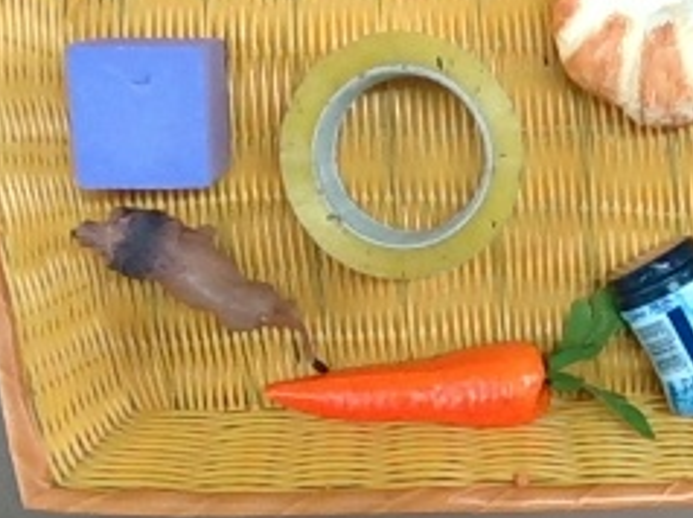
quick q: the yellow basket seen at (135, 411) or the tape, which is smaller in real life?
the tape
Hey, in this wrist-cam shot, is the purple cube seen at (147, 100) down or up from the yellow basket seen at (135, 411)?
up
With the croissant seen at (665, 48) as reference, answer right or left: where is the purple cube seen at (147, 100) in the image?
left
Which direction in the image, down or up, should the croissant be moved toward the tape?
down
